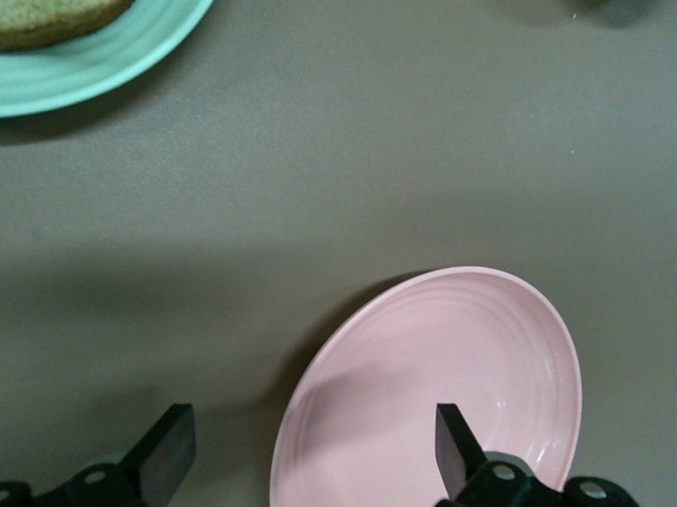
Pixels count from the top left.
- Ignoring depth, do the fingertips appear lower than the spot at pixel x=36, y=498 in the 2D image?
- no
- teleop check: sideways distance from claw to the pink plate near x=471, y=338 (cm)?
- right by 8.7 cm
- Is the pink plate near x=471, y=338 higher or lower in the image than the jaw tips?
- higher
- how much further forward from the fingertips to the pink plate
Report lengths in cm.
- 7.9 cm
